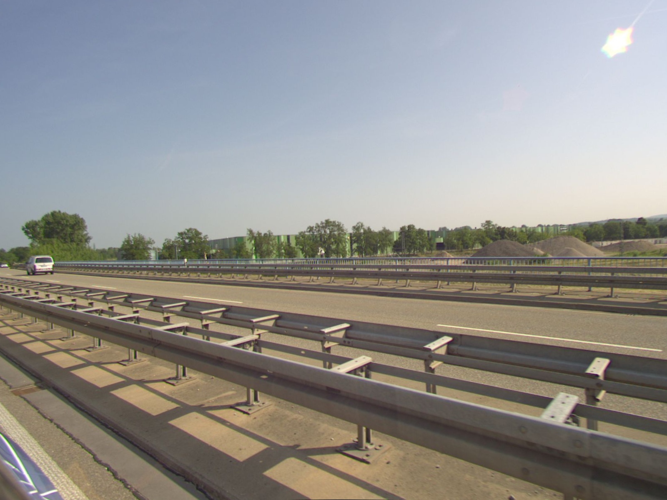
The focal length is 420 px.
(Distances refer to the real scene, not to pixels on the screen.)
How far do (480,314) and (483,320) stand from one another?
35.8 inches

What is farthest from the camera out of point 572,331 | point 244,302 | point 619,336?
point 244,302

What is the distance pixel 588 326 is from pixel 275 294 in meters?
11.2

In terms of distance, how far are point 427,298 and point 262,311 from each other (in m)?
5.62

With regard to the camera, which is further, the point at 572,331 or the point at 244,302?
the point at 244,302

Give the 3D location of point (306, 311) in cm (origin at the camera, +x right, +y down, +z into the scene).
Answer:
(-76, 169, 1178)

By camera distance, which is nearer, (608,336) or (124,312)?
(608,336)

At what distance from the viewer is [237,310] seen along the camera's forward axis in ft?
40.6

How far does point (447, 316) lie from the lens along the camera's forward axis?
10.3 meters

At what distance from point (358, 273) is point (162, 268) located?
18.2 metres

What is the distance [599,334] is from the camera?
776cm

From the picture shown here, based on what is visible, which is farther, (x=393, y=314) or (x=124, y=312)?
(x=124, y=312)

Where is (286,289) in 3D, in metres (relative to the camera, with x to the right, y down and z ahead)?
(-2.08, 1.72, 18.49)

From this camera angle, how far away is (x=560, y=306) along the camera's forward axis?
1123 cm

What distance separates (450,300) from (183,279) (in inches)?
733

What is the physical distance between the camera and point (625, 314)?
9.68m

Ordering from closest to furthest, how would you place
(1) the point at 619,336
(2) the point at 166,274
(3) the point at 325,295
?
1. (1) the point at 619,336
2. (3) the point at 325,295
3. (2) the point at 166,274

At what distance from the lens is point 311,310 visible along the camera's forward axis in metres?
12.2

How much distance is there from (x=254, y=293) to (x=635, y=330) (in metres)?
13.1

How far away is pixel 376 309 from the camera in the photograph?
468 inches

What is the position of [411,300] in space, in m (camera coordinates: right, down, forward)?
(2.57, 1.61, 13.67)

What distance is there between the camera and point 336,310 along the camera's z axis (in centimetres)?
1178

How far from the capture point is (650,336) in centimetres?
736
